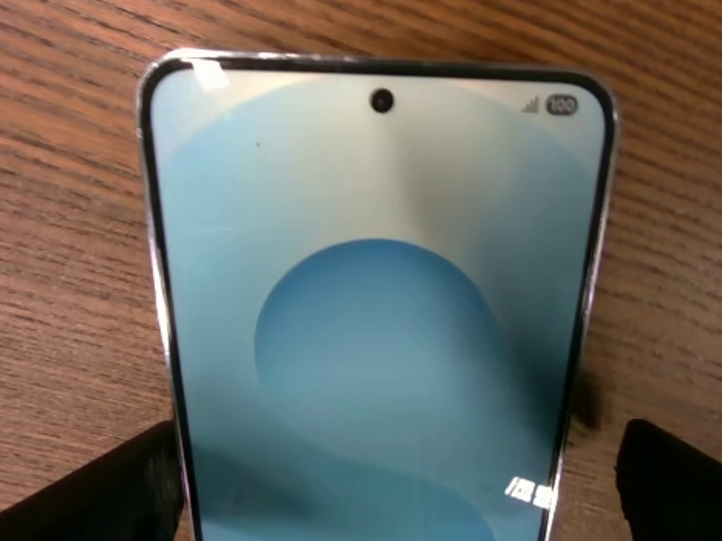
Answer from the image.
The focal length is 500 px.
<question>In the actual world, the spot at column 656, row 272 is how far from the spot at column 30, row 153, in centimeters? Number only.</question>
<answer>11.0</answer>
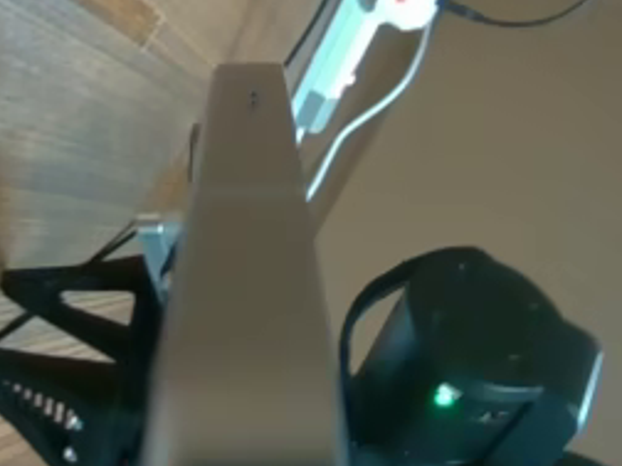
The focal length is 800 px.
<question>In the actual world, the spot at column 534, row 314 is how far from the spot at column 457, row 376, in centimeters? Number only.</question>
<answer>3.9</answer>
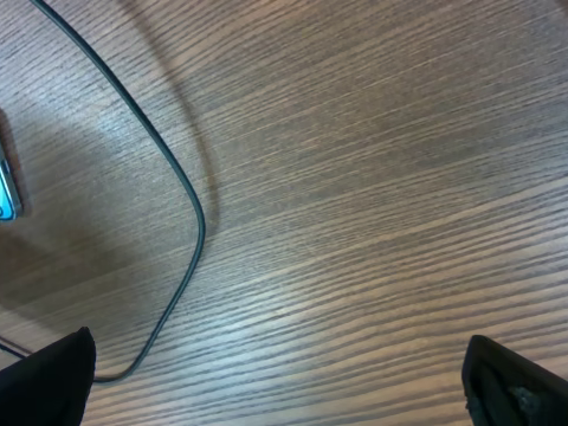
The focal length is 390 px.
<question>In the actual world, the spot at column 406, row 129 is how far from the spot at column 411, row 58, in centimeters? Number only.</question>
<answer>3.2</answer>
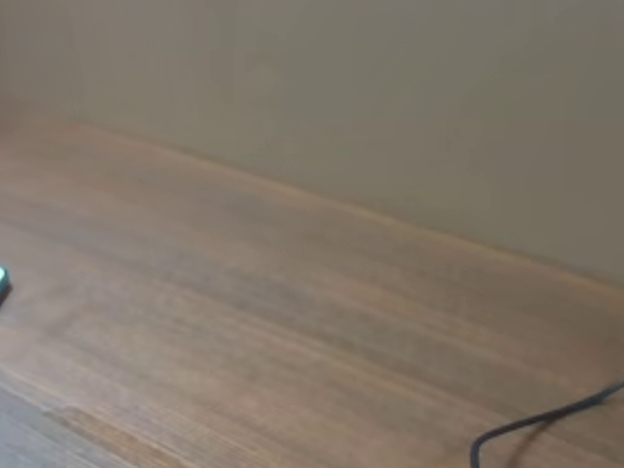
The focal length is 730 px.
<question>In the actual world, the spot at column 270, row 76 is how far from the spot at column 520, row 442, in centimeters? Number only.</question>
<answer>43.4</answer>
